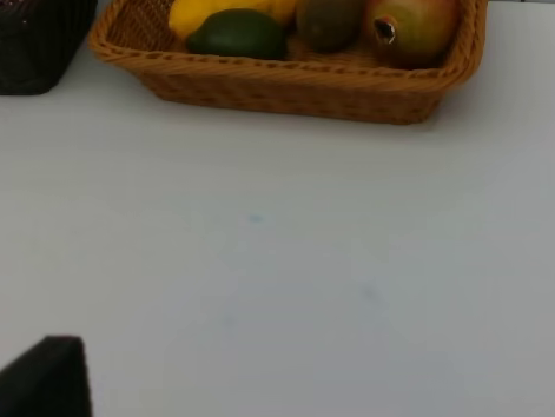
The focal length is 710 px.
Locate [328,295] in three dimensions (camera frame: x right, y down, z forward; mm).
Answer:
(32, 55, 453)

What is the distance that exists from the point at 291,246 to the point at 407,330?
0.326 feet

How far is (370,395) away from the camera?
405mm

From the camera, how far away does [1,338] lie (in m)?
0.461

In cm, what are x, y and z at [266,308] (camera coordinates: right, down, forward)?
(-0.7, 6.3, 45.2)

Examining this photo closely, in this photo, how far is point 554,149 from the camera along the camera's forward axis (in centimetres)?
51.6

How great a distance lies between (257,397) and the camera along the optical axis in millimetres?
412

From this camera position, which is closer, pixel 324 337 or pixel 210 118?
pixel 324 337

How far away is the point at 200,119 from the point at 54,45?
140 millimetres

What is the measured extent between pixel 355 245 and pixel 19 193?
0.259 metres

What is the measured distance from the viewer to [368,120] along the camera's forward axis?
55.6 cm

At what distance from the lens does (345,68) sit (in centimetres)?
50.7

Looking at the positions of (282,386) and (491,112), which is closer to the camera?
(282,386)

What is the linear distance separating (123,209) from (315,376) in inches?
7.80

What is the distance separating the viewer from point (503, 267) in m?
0.452

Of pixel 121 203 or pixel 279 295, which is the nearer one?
pixel 279 295

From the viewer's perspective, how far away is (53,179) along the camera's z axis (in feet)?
1.819

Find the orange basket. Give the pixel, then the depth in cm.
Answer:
(291, 88), 53.6 cm
